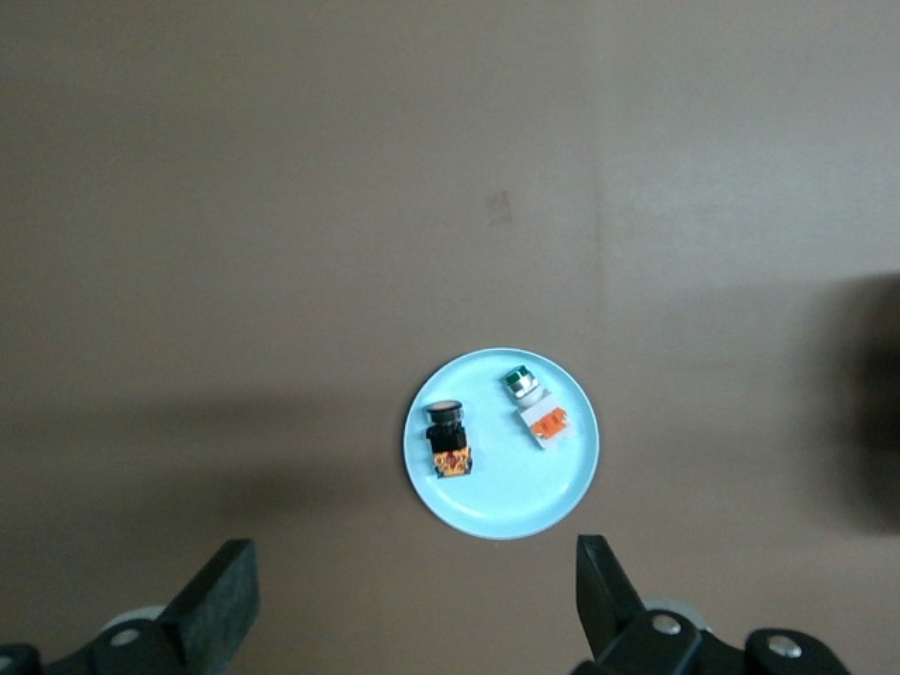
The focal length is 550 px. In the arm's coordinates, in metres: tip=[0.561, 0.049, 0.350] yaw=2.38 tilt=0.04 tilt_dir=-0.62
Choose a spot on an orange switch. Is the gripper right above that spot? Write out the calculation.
Orange switch: at (449, 440)
Spot straight below the gripper: (458, 373)
Offset right in the picture ≈ -0.009 m
Offset up in the picture ≈ -0.058 m
Picture right, in the arm's axes = (cos(yaw), sin(yaw)) = (cos(2.38), sin(2.38)) = (-0.724, 0.690)
Picture up, in the arm's axes = (-sin(yaw), cos(yaw)) = (-0.690, -0.724)
Move = offset right × picture right + offset up × picture up = -0.009 × (-0.724, 0.690) + (-0.058) × (-0.690, -0.724) = (0.047, 0.036) m
Goal = tip + move = (0.561, 0.049) + (0.047, 0.036) = (0.608, 0.085) m
Distance to move = √(0.047² + 0.036²) = 0.059 m
Lined up (within 0.02 m)? 0.059 ≥ 0.02, so no
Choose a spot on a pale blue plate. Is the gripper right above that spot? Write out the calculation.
Pale blue plate: at (512, 494)
Spot straight below the gripper: (458, 373)
Offset right in the picture ≈ 0.050 m
Offset up in the picture ≈ -0.119 m
Picture right, in the arm's axes = (cos(yaw), sin(yaw)) = (cos(2.38), sin(2.38)) = (-0.724, 0.690)
Picture up, in the arm's axes = (-sin(yaw), cos(yaw)) = (-0.690, -0.724)
Move = offset right × picture right + offset up × picture up = 0.050 × (-0.724, 0.690) + (-0.119) × (-0.690, -0.724) = (0.046, 0.121) m
Goal = tip + move = (0.561, 0.049) + (0.046, 0.121) = (0.607, 0.170) m
Distance to move = √(0.046² + 0.121²) = 0.129 m
Lined up (within 0.02 m)? 0.129 ≥ 0.02, so no
